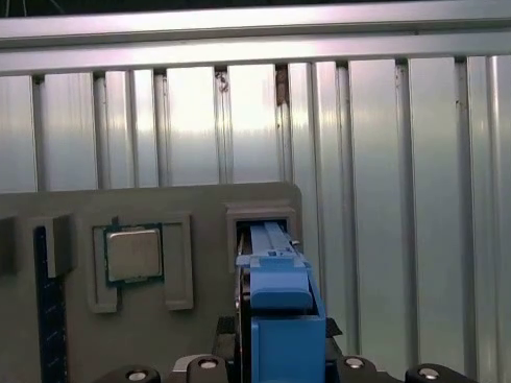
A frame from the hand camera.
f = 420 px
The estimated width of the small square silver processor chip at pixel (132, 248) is 1.2 inches.
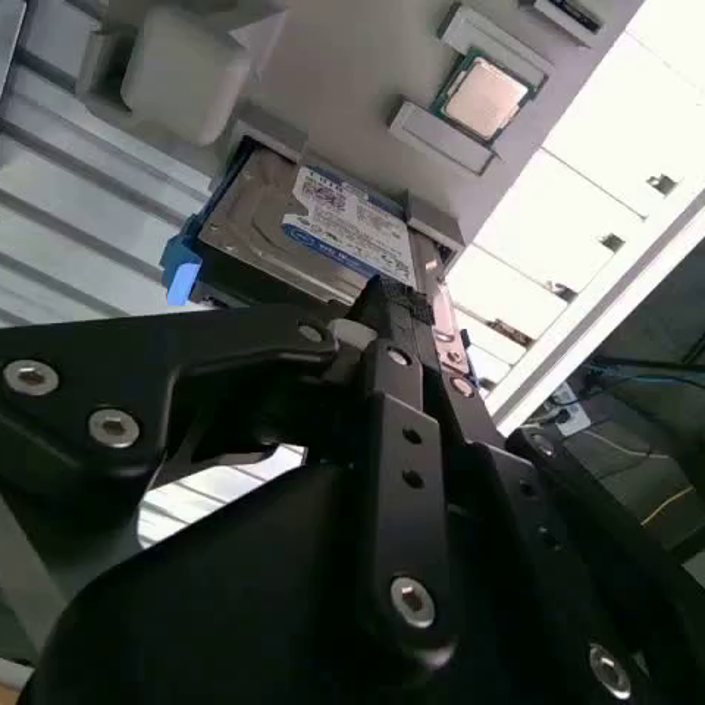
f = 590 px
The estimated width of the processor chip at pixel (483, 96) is 1.3 inches.
